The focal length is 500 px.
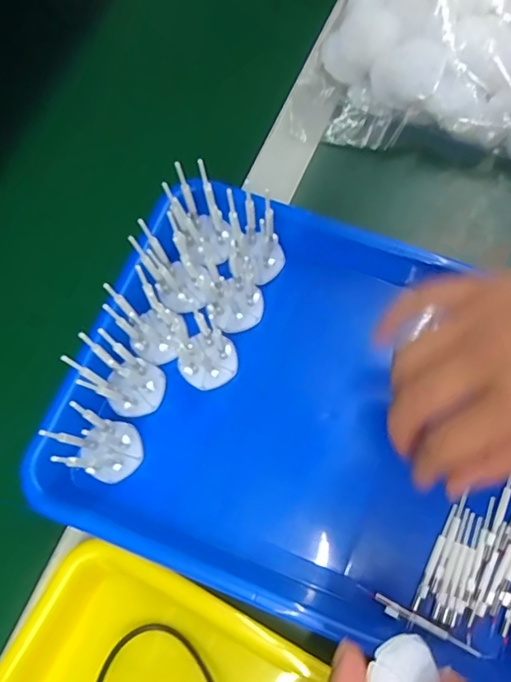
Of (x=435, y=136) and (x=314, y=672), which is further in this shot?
(x=435, y=136)

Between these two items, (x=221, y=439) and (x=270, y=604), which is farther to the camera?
(x=221, y=439)

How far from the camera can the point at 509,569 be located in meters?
0.285

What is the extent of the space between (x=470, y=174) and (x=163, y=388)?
0.930 ft

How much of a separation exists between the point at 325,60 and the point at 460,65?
10.1 cm

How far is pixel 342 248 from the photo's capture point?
0.354m

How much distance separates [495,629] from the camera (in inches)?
10.74

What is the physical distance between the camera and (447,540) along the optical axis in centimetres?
29.4

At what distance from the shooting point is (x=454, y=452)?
0.239 meters

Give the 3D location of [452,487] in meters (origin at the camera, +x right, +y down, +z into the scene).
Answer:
(0.110, 0.082, 0.268)

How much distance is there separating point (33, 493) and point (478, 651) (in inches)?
11.12

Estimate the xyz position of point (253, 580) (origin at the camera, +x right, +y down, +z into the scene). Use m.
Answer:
(-0.001, 0.142, 0.287)

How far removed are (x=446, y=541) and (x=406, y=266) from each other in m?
0.182

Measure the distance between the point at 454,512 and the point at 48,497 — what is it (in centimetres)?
25.1

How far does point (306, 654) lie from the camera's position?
0.881 feet

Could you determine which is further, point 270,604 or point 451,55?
point 451,55

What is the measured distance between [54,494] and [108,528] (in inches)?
1.58

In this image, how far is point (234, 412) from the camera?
0.354 meters

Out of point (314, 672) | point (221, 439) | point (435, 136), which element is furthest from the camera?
point (435, 136)

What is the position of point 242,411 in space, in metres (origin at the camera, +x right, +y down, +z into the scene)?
(-0.009, 0.051, 0.355)

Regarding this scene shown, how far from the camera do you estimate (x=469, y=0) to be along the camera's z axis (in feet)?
1.198

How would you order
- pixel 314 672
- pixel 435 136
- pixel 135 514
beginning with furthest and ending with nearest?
pixel 435 136, pixel 135 514, pixel 314 672

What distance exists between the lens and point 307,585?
0.974ft
